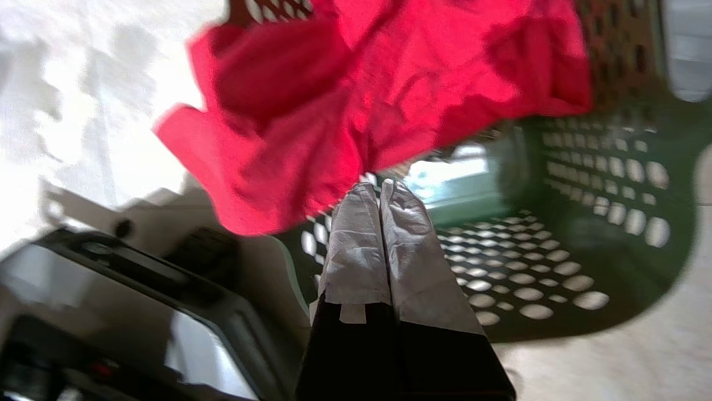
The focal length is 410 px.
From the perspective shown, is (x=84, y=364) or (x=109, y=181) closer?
(x=84, y=364)

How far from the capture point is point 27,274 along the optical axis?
49.3 cm

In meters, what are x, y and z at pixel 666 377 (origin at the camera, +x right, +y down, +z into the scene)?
(0.446, 0.254, 0.586)

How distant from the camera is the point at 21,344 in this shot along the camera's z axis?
0.484 m

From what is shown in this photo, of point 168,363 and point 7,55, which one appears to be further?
point 7,55

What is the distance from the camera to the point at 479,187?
0.594 metres

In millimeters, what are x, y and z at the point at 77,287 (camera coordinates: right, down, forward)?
(-336, 105, 479)

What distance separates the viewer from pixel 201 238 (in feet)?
2.250

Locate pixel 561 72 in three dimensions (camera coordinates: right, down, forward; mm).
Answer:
(192, -119, 388)

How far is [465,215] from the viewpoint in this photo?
23.65 inches

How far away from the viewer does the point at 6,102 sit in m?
0.773

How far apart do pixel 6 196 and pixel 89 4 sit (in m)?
0.430

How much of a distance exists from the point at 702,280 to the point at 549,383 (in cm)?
25.1

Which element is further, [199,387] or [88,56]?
[88,56]

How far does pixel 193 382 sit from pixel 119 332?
0.356 ft

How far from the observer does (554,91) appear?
400 millimetres

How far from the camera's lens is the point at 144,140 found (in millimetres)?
721

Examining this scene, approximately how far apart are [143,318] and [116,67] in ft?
1.581

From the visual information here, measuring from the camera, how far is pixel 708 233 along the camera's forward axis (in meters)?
0.547

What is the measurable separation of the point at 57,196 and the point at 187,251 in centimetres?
35.6

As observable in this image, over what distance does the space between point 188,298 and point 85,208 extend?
1.488 feet
